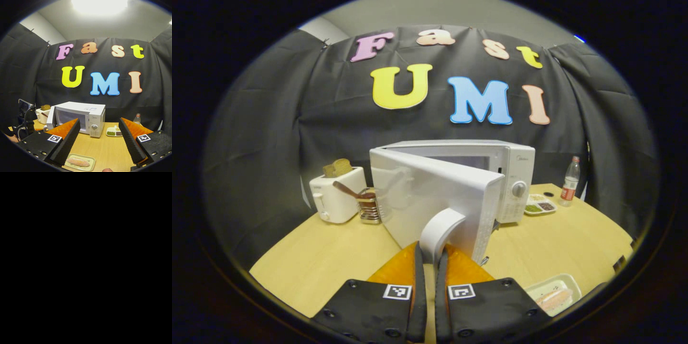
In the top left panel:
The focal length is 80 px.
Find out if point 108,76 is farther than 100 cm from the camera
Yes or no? No.
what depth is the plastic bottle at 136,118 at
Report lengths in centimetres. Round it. 42 cm.
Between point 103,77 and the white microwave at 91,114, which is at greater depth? Point 103,77.
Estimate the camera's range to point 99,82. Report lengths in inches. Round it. 35 in.
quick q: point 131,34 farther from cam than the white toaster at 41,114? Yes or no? Yes.
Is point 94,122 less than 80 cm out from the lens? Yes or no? Yes.
